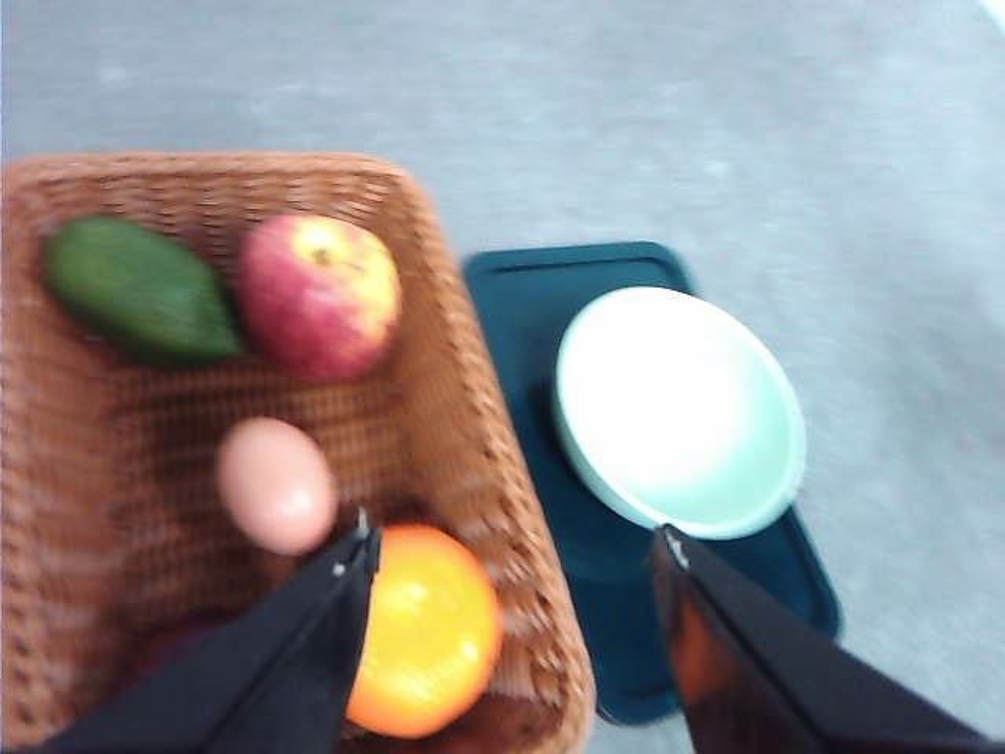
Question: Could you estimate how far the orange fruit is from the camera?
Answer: 27.3 cm

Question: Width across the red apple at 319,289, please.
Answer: 7.0 cm

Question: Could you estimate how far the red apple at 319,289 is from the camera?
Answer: 30.6 cm

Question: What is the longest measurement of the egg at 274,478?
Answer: 6.1 cm

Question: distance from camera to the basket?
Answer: 30.0 cm

